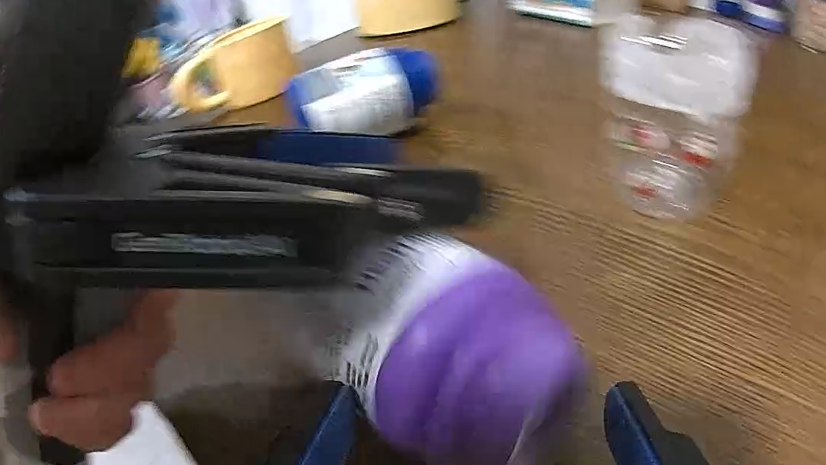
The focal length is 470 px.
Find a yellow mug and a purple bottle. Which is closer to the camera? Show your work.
Yellow mug: at (249, 66), depth ≈ 40.7 cm
Purple bottle: at (459, 360), depth ≈ 10.5 cm
Depths: 10.5 < 40.7
Answer: purple bottle
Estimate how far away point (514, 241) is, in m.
0.225
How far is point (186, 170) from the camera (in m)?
0.088
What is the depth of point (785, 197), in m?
0.230
